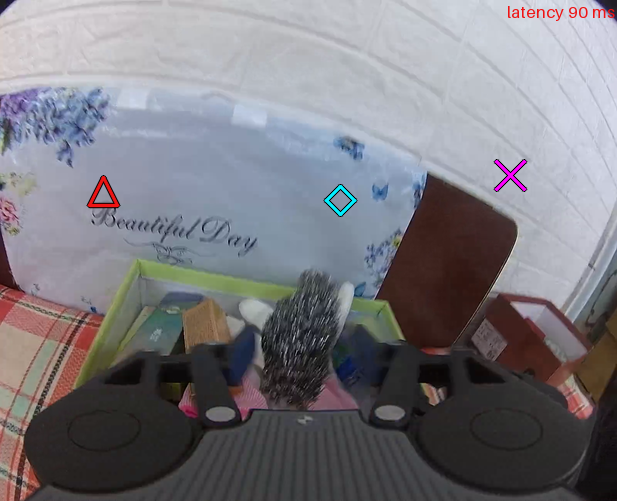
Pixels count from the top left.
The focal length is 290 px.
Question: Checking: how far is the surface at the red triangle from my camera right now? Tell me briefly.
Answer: The surface at the red triangle sits about 21.5cm away.

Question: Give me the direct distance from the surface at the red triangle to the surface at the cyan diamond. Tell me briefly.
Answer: Somewhere around 23.0cm.

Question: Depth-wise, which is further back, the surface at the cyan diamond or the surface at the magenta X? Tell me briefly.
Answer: The surface at the magenta X sits farther back.

